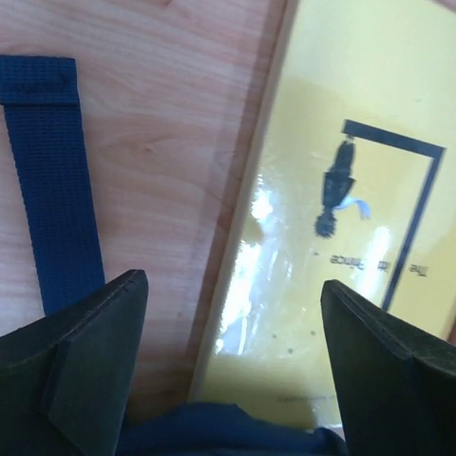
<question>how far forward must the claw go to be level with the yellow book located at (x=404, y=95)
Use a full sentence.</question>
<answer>The forward distance from the fingertips along the gripper's axis to the yellow book located at (x=404, y=95) is 7.8 cm.</answer>
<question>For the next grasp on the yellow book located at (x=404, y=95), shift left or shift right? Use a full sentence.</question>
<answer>The yellow book located at (x=404, y=95) lies to the gripper's right.</answer>
